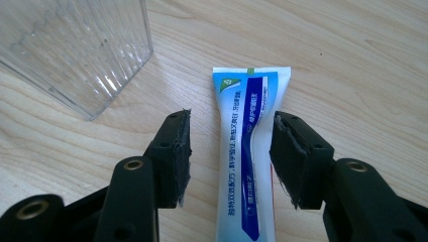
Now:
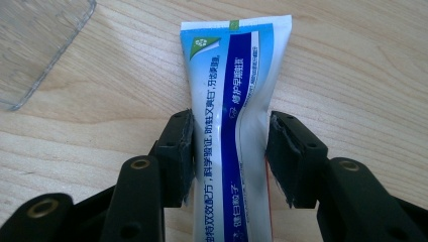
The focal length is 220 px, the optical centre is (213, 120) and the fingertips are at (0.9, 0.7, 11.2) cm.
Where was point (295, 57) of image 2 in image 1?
[294, 96]
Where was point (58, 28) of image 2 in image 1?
[125, 65]
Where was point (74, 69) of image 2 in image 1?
[134, 94]
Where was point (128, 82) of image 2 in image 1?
[172, 106]
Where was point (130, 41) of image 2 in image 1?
[175, 78]
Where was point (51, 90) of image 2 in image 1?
[118, 108]
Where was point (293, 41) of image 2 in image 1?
[292, 85]
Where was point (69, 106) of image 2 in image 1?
[128, 119]
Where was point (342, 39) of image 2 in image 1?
[329, 85]
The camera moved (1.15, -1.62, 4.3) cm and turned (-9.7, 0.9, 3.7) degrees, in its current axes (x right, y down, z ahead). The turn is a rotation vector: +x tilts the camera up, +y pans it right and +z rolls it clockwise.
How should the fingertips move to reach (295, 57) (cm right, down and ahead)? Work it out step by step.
In image 1: (294, 96)
Lens distortion: small
Corrected for the turn = (294, 96) rotated by (9.7, -0.9, -3.7) degrees = (290, 52)
Shift in x = 290 - 295 = -5 px, too small to triangulate
Depth by eye: about 13.5 cm
Right of the camera = (x - centre x) * depth / focal length = (295 - 213) * 13.5 / 220 = 5.0 cm
Down from the camera = (y - centre y) * depth / focal length = (57 - 120) * 13.5 / 220 = -3.9 cm
Offset = (right, down, depth) - fingertips = (5.0, -3.9, 13.5) - (0.9, 0.7, 11.2) = (4.1, -4.6, 2.3) cm
Would the fingertips close on that exact spot? no
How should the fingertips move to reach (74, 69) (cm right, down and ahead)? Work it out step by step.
In image 1: (134, 94)
Lens distortion: small
Corrected for the turn = (134, 94) rotated by (9.7, -0.9, -3.7) degrees = (125, 60)
Shift in x = 125 - 74 = 51 px
Pixels from centre = 125 - 213 = -88 px
Depth = (focal length * move right - pixels from centre * move ahead) / shift = (220 * 1.15 - (-88) * 4.3) / 51 = (253 - (-378.4)) / 51 = 631.4 / 51 = 12.4 cm
Right of the camera = (x - centre x) * depth / focal length = (74 - 213) * 12.4 / 220 = -7.8 cm
Down from the camera = (y - centre y) * depth / focal length = (69 - 120) * 12.4 / 220 = -2.9 cm
Offset = (right, down, depth) - fingertips = (-7.8, -2.9, 12.4) - (0.9, 0.7, 11.2) = (-8.7, -3.6, 1.2) cm
Would the fingertips close on that exact spot? no
